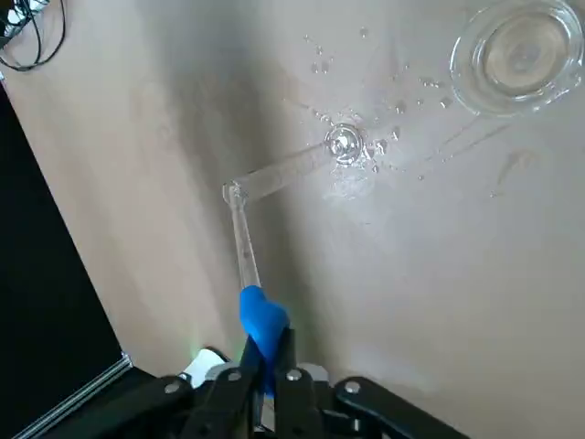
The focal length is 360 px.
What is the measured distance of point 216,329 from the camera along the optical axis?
37.45 inches

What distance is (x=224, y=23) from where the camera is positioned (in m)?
0.572

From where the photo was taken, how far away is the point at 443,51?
0.410m

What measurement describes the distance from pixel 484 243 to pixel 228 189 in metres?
0.341

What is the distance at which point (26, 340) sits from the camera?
3.978 feet

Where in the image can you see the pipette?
[262,319]

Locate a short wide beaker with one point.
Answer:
(521, 53)

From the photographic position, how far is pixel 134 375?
1413 mm

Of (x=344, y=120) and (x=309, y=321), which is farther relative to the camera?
(x=309, y=321)

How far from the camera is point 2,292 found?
1.162m

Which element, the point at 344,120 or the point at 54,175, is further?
the point at 54,175

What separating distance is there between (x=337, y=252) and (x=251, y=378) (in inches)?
20.00

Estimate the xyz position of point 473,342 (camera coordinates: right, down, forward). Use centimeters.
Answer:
(26.8, 18.2, 52.6)

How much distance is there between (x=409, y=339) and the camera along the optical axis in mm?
591

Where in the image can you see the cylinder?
(288,167)

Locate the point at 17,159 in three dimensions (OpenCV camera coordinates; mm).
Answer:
(-944, -210, 1201)

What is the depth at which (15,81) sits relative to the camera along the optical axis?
3.591ft

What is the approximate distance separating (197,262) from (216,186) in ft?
0.788

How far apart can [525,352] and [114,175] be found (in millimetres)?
986

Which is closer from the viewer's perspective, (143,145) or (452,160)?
(452,160)
